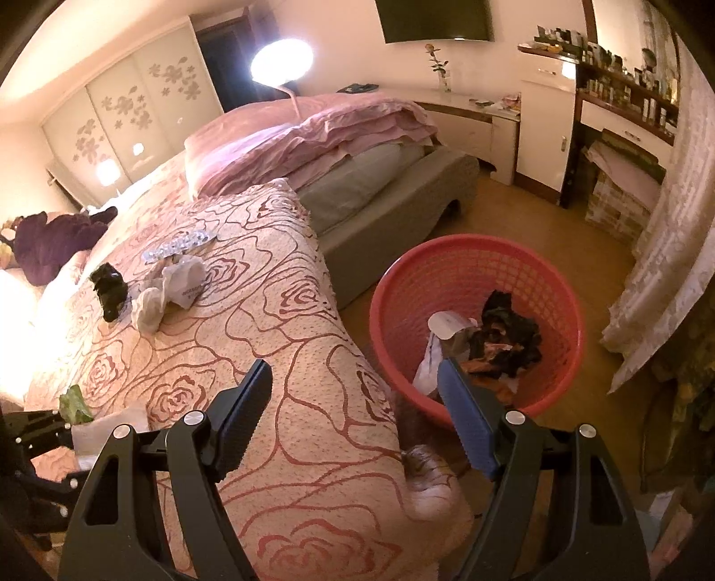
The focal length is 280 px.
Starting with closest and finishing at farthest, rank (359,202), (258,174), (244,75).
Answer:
(258,174) < (359,202) < (244,75)

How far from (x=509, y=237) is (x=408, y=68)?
1673 millimetres

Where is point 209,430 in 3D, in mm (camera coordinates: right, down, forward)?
(-44, 41, 68)

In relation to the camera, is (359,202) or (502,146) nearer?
(359,202)

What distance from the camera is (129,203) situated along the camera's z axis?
121.4 centimetres

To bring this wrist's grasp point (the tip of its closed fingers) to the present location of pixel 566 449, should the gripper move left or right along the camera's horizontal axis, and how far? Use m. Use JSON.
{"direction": "right", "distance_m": 0.063}

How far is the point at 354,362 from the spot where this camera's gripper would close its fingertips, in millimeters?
51

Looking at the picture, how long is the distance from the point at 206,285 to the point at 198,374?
0.101 metres

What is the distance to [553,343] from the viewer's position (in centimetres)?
22.5

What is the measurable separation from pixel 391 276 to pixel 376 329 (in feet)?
0.205

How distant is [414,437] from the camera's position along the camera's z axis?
33.1 cm

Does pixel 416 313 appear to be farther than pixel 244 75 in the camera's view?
No

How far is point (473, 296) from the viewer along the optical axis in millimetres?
298

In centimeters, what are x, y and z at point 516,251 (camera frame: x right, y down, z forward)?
(17.7, -4.7, 26.2)

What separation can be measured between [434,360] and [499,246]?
5.69 inches

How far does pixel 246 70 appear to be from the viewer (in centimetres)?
244.5

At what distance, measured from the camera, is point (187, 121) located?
7.986ft

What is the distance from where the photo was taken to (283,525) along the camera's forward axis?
0.107 metres

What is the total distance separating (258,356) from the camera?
18.3cm

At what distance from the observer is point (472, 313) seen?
0.996 feet

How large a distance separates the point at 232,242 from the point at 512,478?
12.45 inches

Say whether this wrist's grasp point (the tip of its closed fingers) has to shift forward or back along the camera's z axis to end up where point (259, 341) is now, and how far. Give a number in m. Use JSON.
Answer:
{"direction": "forward", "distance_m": 0.062}

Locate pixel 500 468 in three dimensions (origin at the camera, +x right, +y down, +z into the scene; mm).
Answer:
(38, 45, 54)

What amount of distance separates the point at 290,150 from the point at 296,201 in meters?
0.434

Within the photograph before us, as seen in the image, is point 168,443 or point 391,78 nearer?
point 168,443

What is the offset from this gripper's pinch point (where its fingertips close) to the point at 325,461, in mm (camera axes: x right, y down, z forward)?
(-17, 55, 1)

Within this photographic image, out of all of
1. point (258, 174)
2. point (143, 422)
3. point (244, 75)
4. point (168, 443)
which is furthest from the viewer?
point (244, 75)
